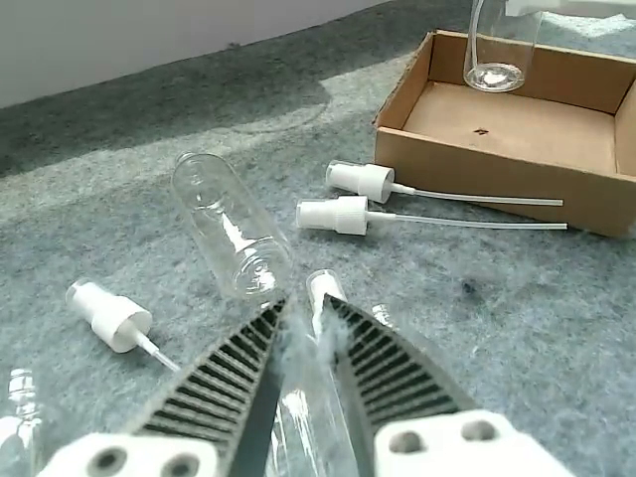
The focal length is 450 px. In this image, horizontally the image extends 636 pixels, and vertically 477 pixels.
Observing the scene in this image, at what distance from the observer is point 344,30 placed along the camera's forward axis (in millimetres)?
465

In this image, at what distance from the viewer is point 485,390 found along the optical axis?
20.2cm

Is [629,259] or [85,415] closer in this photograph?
[85,415]

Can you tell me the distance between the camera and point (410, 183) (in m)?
0.288

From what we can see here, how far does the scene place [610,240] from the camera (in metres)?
0.261

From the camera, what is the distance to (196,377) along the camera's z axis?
0.319 ft

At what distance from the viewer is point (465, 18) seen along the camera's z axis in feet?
1.585

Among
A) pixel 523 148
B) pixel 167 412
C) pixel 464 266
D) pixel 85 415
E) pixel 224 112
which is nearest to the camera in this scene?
pixel 167 412

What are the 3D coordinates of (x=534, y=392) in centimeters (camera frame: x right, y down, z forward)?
(9.7, 6.9, 20.1)

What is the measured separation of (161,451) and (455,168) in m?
0.234

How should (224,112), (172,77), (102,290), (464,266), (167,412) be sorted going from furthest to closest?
(172,77) > (224,112) > (464,266) > (102,290) > (167,412)

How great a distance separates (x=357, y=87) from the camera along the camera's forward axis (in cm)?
38.8

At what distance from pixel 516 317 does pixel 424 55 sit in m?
0.224

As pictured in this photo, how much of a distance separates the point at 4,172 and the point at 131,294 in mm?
162

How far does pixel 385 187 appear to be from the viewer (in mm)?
274

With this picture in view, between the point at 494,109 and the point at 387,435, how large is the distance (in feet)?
1.087

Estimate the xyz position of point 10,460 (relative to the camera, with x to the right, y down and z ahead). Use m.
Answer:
(-0.127, 0.093, 0.184)

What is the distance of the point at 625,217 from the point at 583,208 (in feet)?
0.069

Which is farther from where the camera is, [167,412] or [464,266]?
[464,266]

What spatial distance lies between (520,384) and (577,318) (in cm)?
5.2

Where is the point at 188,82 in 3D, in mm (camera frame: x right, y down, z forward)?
(-114, -136, 398)

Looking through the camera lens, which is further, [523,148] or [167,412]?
[523,148]

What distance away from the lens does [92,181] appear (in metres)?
0.308
